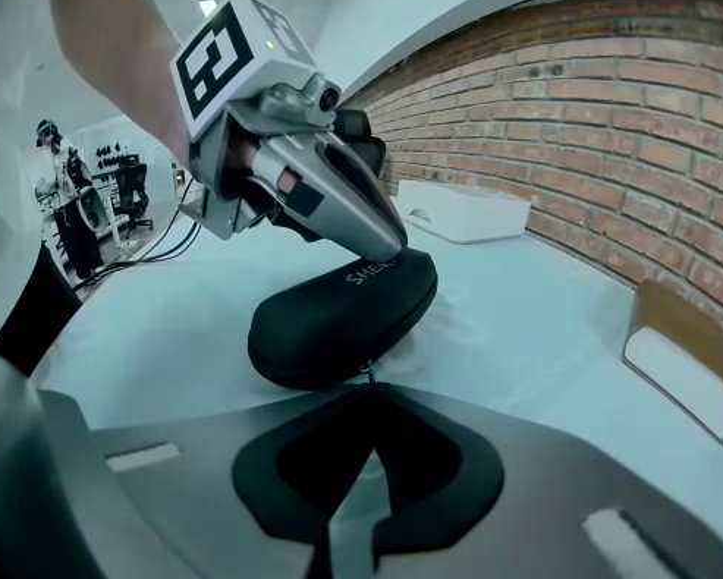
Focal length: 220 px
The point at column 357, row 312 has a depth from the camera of 0.12 meters.
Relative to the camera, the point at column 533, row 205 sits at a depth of 0.46 meters.
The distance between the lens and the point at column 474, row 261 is 0.30 meters.
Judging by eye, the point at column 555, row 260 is 0.33 meters from the camera.
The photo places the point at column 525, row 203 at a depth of 0.39 meters.
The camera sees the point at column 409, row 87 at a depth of 0.81 meters.
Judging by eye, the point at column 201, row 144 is 0.10 meters from the camera.
